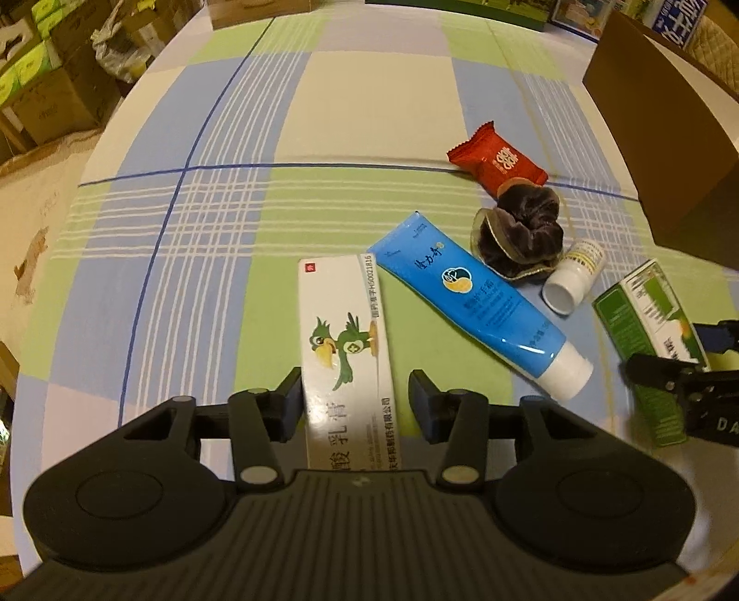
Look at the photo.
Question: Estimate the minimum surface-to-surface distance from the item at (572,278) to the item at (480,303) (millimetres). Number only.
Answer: 17

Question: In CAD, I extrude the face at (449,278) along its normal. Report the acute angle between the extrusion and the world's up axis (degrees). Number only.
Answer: 11

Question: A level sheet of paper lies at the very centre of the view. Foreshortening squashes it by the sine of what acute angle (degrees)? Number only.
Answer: 69

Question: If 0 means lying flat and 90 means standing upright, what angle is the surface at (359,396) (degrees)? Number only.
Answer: 1

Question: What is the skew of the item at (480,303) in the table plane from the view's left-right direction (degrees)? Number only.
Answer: 47

